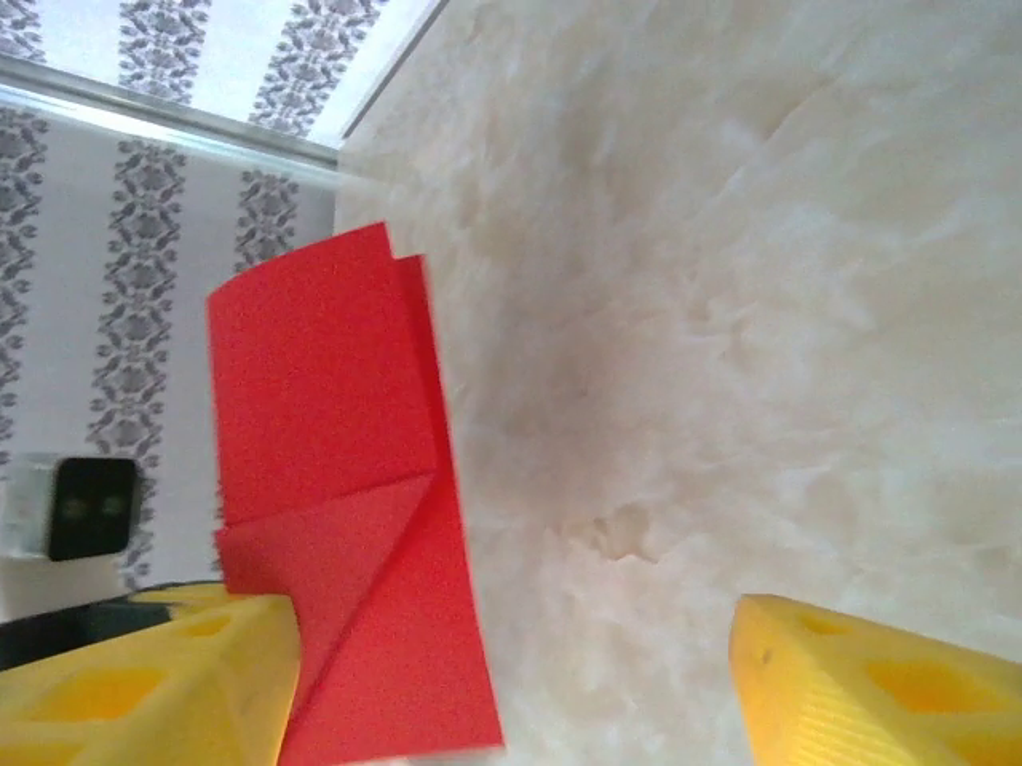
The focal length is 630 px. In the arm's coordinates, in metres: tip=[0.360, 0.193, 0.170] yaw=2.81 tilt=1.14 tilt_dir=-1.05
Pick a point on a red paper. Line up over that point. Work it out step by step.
Red paper: pixel (368, 551)
Going straight down, the gripper lands at: (998, 569)
Offset right in the image: about -0.144 m
Offset up in the image: about 0.003 m
Image right, in the arm's axes = (cos(yaw), sin(yaw)) = (cos(2.81), sin(2.81)) = (-0.946, 0.326)
Image up, in the arm's axes = (-sin(yaw), cos(yaw)) = (-0.326, -0.946)
Move = offset right * image right + offset up * image up = -0.144 * (-0.946, 0.326) + 0.003 * (-0.326, -0.946) = (0.135, -0.050) m
Goal = tip + move = (0.360, 0.193) + (0.135, -0.050) = (0.495, 0.143) m
Length of the move = sqrt(0.135^2 + (-0.050)^2) = 0.144 m
Already lined up (within 0.02 m)? 0.144 >= 0.02, so no
